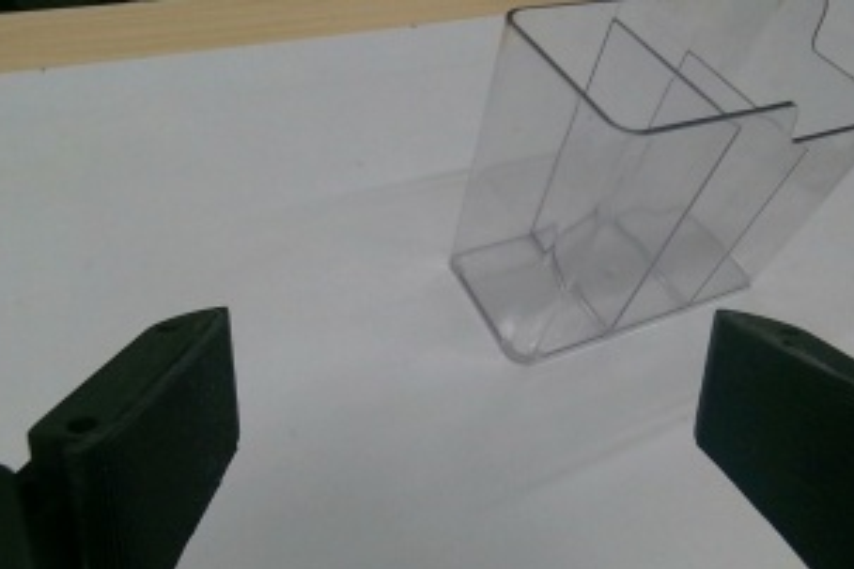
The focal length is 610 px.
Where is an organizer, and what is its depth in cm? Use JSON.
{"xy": [680, 128], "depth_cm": 15.2}
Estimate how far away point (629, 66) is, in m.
0.210
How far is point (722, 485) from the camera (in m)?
0.209
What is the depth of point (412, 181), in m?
0.279
